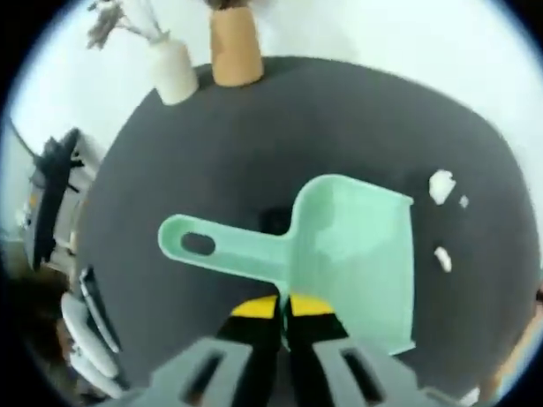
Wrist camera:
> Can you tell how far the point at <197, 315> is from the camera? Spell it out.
Thirteen centimetres.
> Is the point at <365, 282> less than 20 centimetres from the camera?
Yes.
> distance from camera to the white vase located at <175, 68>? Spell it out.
Twenty-one centimetres.
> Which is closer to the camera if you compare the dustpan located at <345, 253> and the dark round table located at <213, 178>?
The dustpan.
